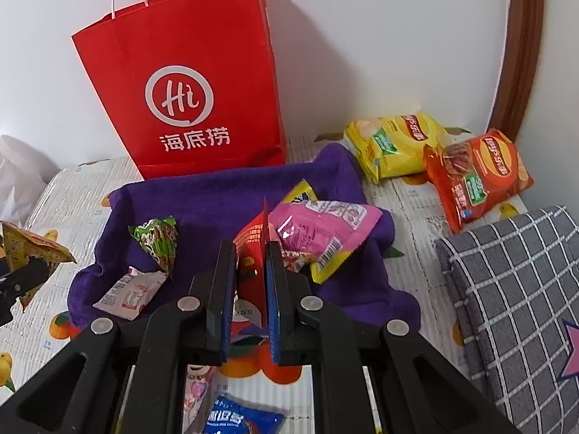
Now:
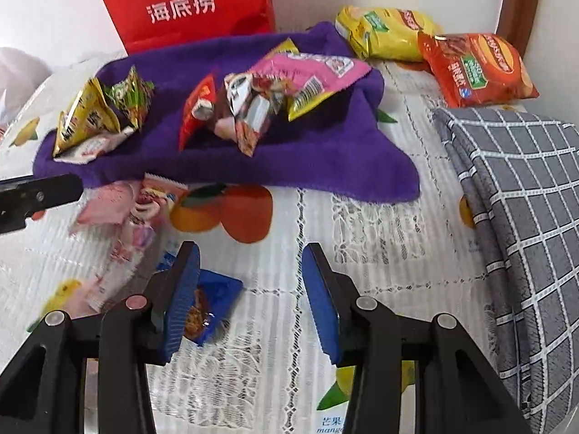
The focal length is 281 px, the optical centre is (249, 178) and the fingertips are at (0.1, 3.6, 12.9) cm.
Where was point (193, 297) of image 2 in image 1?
[247, 427]
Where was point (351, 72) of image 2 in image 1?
[365, 221]
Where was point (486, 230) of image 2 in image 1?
[473, 350]
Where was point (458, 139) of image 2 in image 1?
[456, 273]
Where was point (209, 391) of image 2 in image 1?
out of view
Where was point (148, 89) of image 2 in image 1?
[172, 231]
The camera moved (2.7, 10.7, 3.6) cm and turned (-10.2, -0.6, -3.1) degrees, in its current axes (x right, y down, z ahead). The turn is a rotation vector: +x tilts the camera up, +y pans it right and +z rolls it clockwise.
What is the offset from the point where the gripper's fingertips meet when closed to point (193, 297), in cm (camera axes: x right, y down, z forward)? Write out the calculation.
In image 1: (247, 427)
Lens distortion: too large to triangulate
Depth ~ 17.3 cm
Right of the camera ~ -3.7 cm
Down from the camera ~ 8.0 cm
Offset = (right, down, depth) - fingertips = (-3.7, 8.0, 17.3) - (0.1, 3.6, 12.9) = (-3.8, 4.4, 4.4) cm
Between the fingers? no
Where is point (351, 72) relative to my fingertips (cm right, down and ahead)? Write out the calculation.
In image 1: (365, 221)
Lens distortion: too large to triangulate
Depth ~ 24.4 cm
Right of the camera ~ 9.8 cm
Down from the camera ~ -10.2 cm
Offset = (right, down, depth) - fingertips = (9.8, -10.2, 24.4) - (0.1, 3.6, 12.9) = (9.7, -13.8, 11.5) cm
Between the fingers? no
